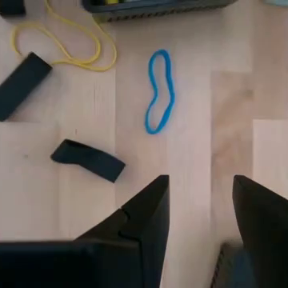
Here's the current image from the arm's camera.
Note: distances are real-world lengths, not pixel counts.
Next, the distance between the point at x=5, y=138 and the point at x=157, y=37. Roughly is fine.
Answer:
16 cm.
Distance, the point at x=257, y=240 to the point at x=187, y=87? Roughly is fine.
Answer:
19 cm.
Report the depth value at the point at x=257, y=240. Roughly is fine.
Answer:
8 cm.
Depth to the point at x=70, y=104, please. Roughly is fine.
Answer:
24 cm.
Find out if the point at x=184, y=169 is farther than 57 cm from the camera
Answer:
No.
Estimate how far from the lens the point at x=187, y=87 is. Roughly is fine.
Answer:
25 cm.
